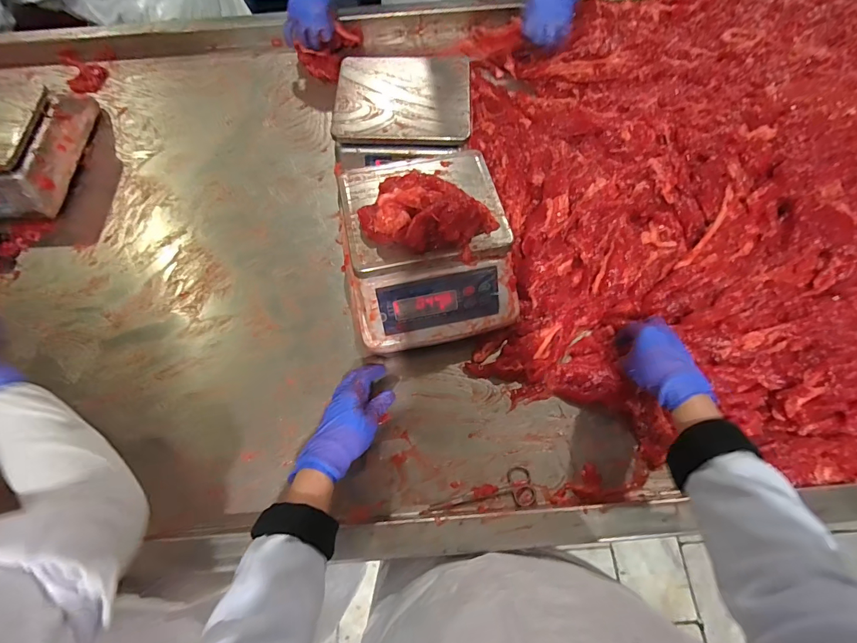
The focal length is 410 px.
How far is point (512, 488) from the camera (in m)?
0.527
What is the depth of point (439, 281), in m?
0.526
